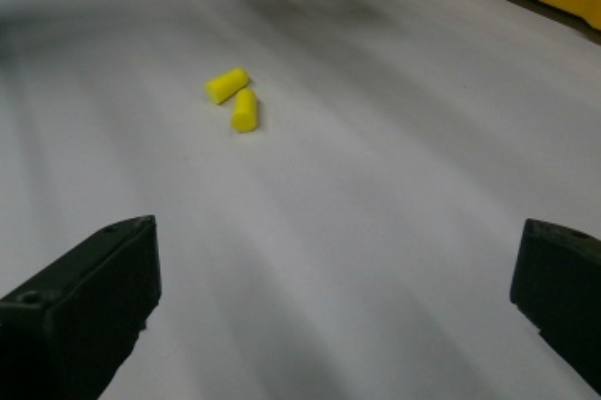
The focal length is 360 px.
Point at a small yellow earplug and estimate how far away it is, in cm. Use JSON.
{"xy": [224, 87], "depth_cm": 19.6}
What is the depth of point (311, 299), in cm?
13.2
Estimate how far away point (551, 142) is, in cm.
15.8
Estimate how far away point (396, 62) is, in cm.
20.2
